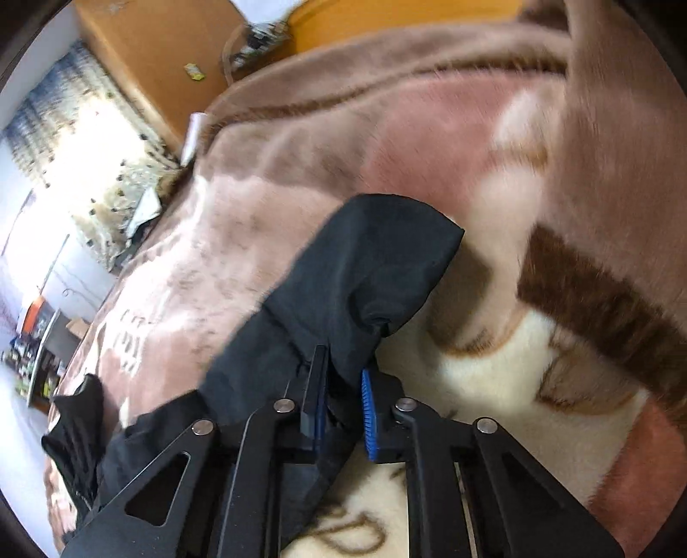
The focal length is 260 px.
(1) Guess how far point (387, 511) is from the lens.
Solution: 11.0 cm
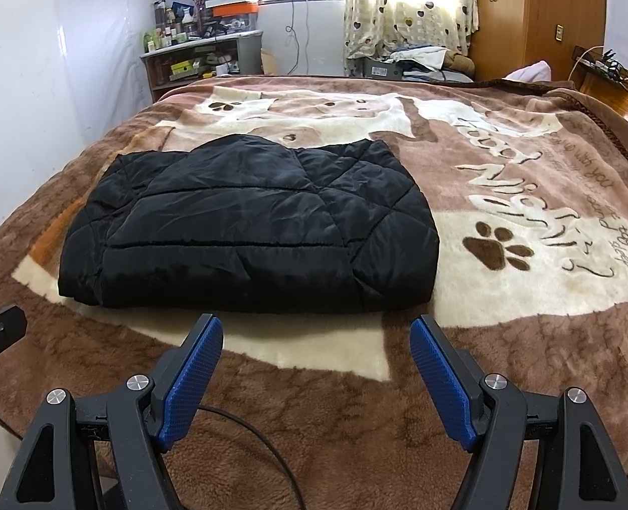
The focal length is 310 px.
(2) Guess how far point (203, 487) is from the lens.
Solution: 20.1 cm
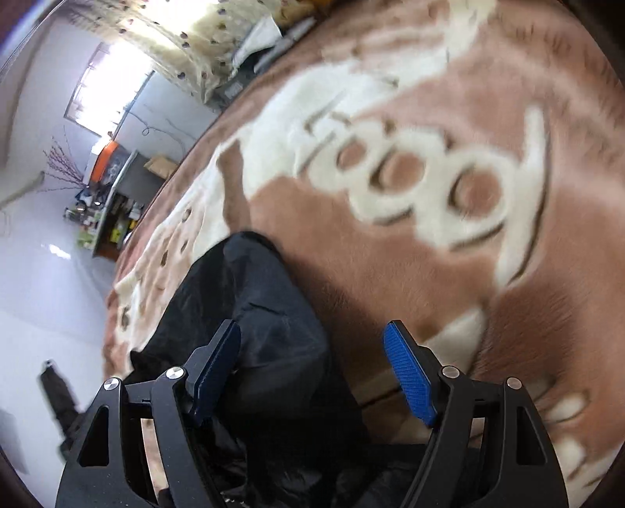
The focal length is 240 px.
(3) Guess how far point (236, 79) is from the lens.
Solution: 93.5 cm
